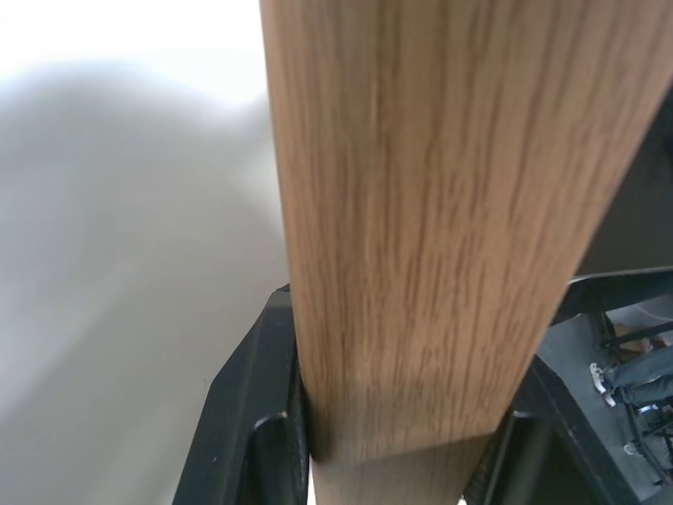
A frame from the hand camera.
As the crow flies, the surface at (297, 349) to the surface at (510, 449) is 36 mm.
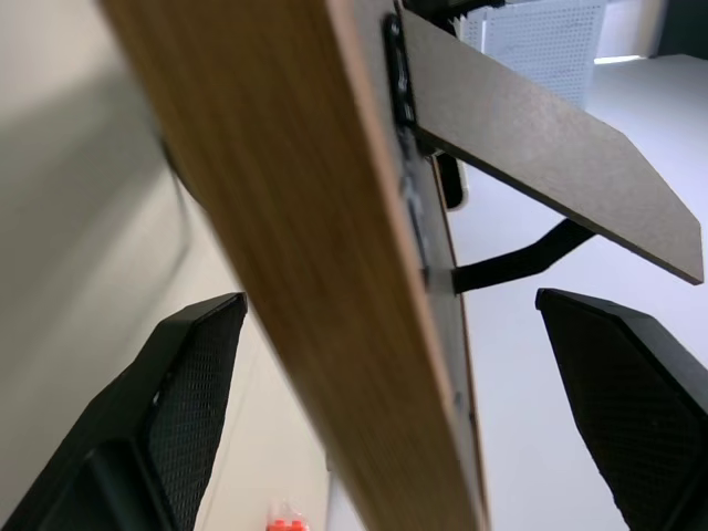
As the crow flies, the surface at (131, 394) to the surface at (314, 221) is 37 mm.
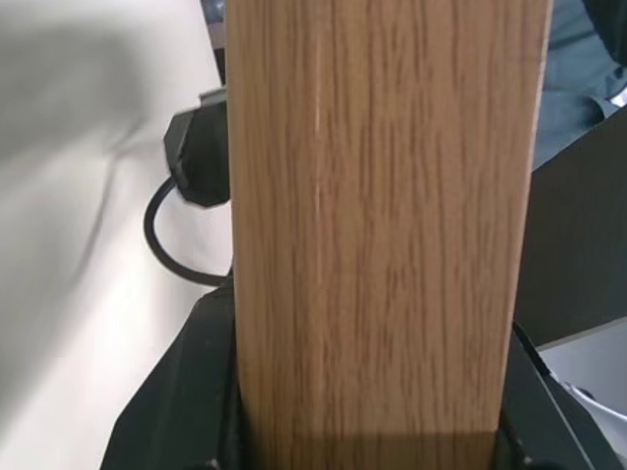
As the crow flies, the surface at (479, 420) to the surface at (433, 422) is 5 mm.
